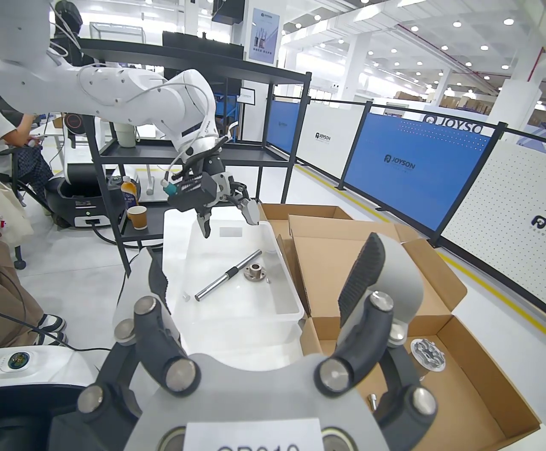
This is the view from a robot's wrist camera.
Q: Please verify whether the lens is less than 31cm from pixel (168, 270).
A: no
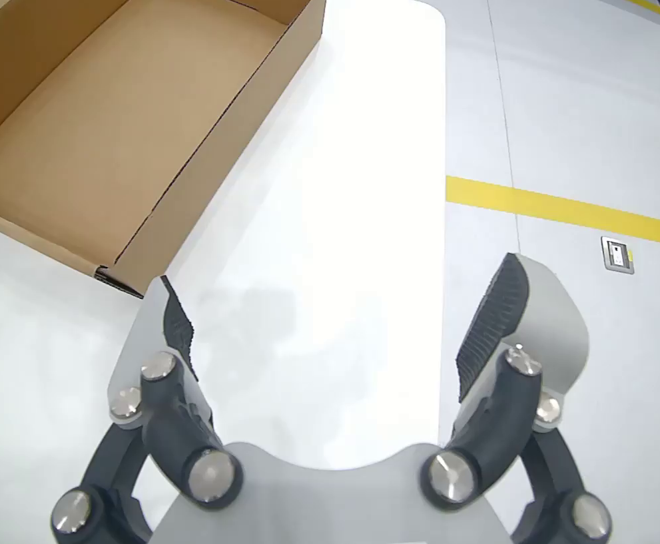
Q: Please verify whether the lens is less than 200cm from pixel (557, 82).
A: yes
